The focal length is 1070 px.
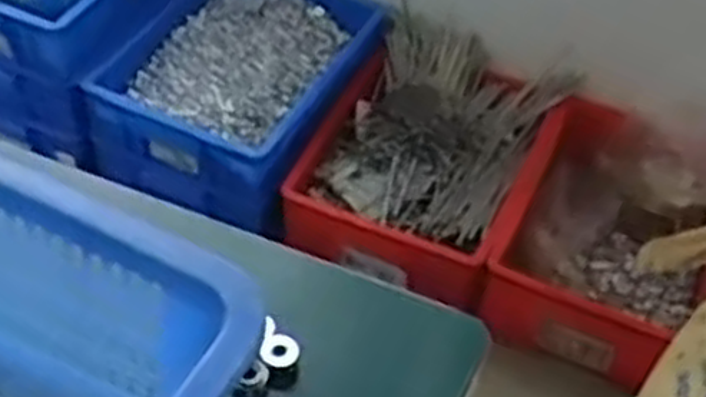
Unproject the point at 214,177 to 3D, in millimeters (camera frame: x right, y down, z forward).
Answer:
(-207, -32, 1601)

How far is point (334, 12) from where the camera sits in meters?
1.81

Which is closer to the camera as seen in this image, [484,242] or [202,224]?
[202,224]

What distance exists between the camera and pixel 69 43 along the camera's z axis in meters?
1.58

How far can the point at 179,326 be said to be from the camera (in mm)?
476

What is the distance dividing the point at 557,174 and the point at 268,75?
0.47 m

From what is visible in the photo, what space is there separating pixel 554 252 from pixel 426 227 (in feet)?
0.75

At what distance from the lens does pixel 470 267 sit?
1.44 m

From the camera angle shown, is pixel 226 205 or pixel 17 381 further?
pixel 226 205

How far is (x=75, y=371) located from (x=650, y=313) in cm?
114.8

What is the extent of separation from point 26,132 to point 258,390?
1288mm

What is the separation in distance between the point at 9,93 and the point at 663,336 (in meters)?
1.05

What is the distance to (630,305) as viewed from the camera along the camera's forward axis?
5.035ft

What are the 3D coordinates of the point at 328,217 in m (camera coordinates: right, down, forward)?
(-0.035, 0.027, 1.521)

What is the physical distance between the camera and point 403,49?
1811mm

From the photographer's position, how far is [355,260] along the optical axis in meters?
1.56

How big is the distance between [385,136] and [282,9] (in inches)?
14.14

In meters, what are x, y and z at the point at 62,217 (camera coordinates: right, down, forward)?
(-0.129, 0.008, 0.474)

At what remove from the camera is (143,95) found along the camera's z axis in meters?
1.63

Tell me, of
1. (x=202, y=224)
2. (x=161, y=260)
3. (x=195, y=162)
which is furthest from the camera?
(x=195, y=162)

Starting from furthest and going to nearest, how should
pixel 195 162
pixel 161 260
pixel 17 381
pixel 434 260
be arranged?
pixel 195 162
pixel 434 260
pixel 17 381
pixel 161 260

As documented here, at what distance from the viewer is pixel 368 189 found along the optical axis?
155.0cm

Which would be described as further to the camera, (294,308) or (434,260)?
(434,260)
